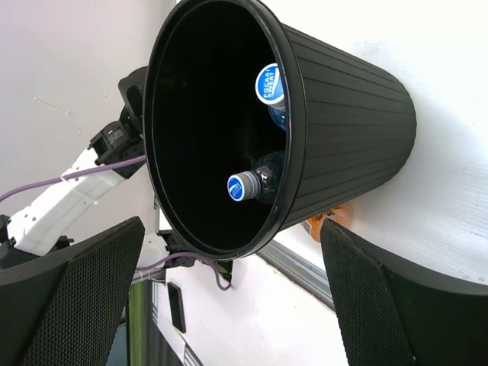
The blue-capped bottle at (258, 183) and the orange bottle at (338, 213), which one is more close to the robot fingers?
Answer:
The blue-capped bottle
